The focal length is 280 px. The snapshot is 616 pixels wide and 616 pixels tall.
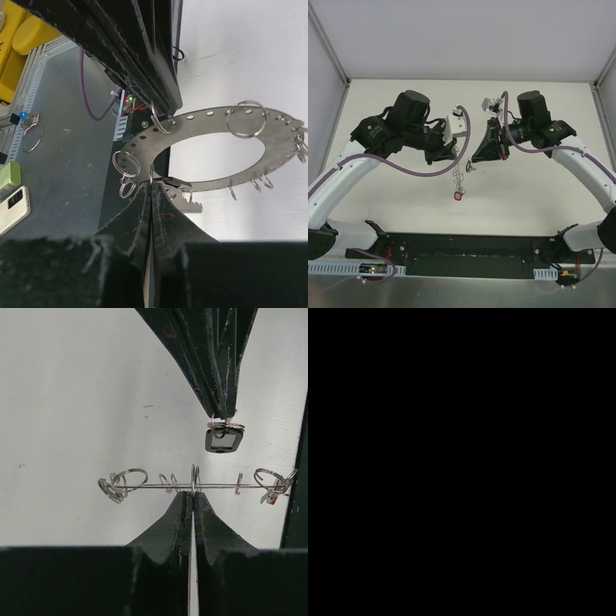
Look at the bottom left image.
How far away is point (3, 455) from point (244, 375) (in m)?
0.391

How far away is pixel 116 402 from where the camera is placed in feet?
1.441

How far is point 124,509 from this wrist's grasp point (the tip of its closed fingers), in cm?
29.7

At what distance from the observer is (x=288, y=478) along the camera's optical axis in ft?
1.278

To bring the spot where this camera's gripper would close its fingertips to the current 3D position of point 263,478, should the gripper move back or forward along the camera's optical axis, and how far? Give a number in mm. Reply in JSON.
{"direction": "forward", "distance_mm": 252}

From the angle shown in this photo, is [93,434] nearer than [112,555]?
No

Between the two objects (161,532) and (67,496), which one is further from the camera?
(67,496)

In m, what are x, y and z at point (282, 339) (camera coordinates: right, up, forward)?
(0.195, 0.188, 0.401)

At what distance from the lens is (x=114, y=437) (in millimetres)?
438

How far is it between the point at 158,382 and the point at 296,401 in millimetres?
213

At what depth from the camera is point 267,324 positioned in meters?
0.405

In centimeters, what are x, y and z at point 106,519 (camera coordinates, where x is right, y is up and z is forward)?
(-7.0, -8.7, 43.7)

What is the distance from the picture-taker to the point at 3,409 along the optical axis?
0.469 m

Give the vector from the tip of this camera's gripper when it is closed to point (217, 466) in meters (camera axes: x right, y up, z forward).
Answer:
(0.075, 0.012, 0.264)

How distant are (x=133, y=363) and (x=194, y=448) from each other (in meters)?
0.162

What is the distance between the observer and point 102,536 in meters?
0.437

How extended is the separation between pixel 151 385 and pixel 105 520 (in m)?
0.217

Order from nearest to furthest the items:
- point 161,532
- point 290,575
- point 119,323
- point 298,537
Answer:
point 290,575
point 161,532
point 298,537
point 119,323

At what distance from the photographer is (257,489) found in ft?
1.315

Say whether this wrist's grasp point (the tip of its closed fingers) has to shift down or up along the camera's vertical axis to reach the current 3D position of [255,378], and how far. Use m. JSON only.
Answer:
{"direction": "up", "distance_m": 0.147}

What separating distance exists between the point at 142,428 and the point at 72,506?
0.523 feet

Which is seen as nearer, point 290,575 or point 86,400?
point 290,575

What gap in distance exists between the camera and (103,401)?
1.452 ft

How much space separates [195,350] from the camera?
118 mm

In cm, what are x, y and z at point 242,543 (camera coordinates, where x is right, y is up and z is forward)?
(2.5, -2.3, 7.7)

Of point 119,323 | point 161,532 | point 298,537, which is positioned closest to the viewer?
point 161,532
